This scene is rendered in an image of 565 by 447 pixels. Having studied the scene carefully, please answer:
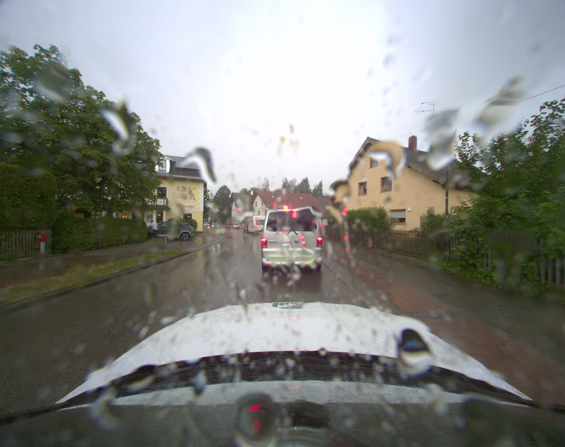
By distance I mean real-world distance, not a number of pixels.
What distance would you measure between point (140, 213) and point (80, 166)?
15.4m

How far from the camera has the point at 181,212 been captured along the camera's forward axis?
83.4 ft

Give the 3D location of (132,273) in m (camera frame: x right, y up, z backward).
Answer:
(-5.17, -1.69, -7.12)

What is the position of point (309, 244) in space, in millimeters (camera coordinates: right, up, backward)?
(658, -635, -6104)

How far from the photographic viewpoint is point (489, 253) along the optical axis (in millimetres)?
5025

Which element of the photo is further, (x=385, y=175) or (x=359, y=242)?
(x=385, y=175)

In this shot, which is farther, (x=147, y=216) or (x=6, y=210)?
(x=147, y=216)

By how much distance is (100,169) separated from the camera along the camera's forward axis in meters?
11.7

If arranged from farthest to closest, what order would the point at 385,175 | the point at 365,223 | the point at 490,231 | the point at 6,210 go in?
the point at 385,175 > the point at 365,223 > the point at 6,210 > the point at 490,231

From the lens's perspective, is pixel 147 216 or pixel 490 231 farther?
pixel 147 216

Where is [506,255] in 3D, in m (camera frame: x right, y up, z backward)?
(4.81, -0.72, -4.62)

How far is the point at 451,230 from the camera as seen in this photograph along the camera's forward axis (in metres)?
5.67

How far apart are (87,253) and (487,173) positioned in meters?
15.1

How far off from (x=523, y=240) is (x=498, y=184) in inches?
55.7

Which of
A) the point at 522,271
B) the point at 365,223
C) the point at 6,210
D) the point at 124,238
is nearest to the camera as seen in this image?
the point at 522,271

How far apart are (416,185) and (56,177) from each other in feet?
63.0

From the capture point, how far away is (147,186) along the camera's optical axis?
1262 cm

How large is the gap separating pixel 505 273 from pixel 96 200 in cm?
1699

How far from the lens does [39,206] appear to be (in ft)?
26.0

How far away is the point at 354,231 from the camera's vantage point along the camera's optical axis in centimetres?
1299

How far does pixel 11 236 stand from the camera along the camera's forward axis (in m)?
7.34

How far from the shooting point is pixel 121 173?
11220mm

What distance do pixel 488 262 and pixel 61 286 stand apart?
10093 millimetres
